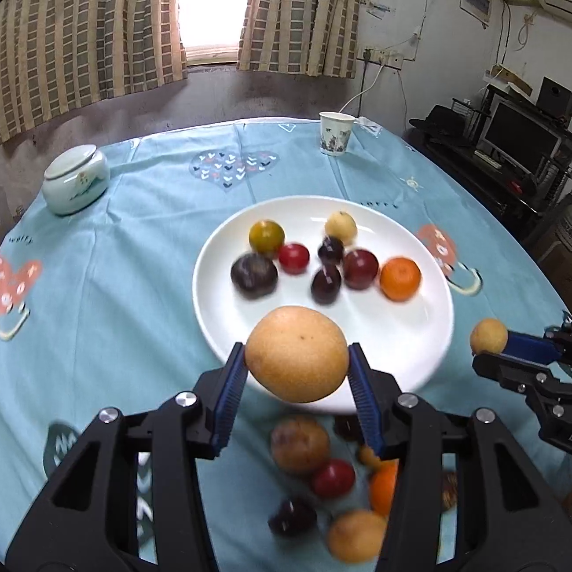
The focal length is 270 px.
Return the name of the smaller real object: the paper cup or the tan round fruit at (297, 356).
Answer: The tan round fruit.
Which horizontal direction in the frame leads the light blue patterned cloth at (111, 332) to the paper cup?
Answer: Right.
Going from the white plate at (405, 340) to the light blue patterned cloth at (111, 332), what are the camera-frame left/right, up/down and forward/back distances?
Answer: Left 289 millimeters / up 7 millimeters / back 25 millimeters.
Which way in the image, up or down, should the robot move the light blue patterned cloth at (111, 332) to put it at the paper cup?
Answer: Up.
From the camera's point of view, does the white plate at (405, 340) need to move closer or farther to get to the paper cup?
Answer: Farther.
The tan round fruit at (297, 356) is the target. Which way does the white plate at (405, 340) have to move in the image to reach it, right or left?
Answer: Left.
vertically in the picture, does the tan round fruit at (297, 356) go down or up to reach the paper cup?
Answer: Up.
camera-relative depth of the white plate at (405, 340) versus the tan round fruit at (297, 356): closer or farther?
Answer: Farther.
